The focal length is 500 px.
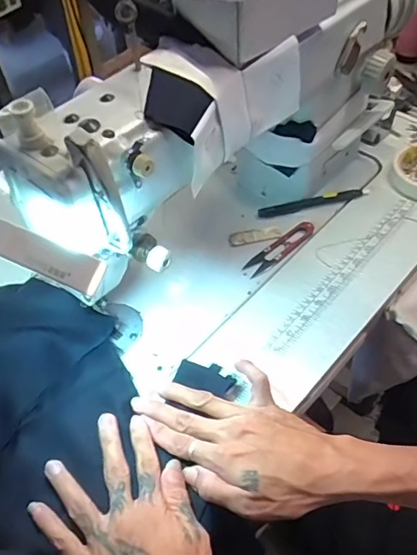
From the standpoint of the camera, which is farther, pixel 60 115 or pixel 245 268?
pixel 245 268

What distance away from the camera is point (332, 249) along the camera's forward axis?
0.584 meters

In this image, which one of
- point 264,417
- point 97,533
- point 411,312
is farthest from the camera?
point 411,312

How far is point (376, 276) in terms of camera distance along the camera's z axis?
55.9 cm

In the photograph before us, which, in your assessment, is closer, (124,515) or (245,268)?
(124,515)

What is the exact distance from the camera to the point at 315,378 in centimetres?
57.8

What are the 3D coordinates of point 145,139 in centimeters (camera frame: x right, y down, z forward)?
(-4.5, -9.7, 37.4)

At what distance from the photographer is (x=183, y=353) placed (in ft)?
1.644

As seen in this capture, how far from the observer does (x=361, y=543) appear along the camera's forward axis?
1.869ft

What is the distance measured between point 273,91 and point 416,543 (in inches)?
20.44

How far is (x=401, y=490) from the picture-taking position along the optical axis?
0.366 m

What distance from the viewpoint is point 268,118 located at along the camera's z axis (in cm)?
47.4

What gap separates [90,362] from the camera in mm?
484

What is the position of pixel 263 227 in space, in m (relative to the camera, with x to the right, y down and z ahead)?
(0.065, -0.057, 0.609)

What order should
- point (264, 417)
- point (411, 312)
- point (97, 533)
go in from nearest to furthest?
1. point (97, 533)
2. point (264, 417)
3. point (411, 312)

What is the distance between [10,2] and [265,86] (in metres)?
1.040

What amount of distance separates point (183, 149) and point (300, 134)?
0.204 metres

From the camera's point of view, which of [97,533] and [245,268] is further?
[245,268]

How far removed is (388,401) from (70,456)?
470mm

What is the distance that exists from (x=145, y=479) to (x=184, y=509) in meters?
0.040

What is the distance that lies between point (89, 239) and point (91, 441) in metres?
0.176

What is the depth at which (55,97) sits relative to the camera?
2.357 m

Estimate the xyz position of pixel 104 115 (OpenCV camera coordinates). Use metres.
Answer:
(-0.076, -0.116, 0.382)
